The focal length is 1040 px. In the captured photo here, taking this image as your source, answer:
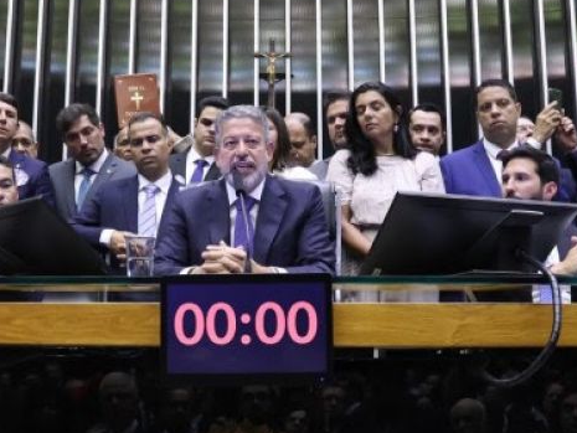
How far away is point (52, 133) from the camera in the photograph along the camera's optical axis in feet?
25.8

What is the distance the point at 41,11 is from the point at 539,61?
3.79 metres

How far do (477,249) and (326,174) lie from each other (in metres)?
1.83

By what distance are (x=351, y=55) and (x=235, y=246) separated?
18.4 ft

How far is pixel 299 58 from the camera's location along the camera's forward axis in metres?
8.08

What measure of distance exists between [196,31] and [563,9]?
2.78m

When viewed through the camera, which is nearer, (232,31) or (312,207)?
(312,207)

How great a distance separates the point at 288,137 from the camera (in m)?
3.92

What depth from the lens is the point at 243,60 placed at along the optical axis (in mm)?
8097

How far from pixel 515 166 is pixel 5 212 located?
1662 millimetres

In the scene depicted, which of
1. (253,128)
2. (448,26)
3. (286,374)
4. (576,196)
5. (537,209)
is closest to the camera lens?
(286,374)

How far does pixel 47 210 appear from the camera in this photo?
2038 millimetres

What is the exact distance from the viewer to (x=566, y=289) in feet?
5.68

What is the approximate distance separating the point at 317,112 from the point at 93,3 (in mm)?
1971

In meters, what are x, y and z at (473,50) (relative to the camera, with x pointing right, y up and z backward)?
(1.37, 1.23, -7.82)

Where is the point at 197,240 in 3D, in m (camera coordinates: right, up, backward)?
(-0.23, -0.06, -2.60)

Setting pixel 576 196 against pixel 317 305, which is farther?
pixel 576 196

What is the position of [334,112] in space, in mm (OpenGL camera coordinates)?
(198, 451, -4545)

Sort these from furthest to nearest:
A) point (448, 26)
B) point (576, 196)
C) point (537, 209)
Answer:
point (448, 26) → point (576, 196) → point (537, 209)

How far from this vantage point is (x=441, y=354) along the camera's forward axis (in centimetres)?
179

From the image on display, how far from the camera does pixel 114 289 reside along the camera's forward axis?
1726 millimetres

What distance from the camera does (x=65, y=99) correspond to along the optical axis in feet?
26.0

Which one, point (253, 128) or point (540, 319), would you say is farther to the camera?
point (253, 128)
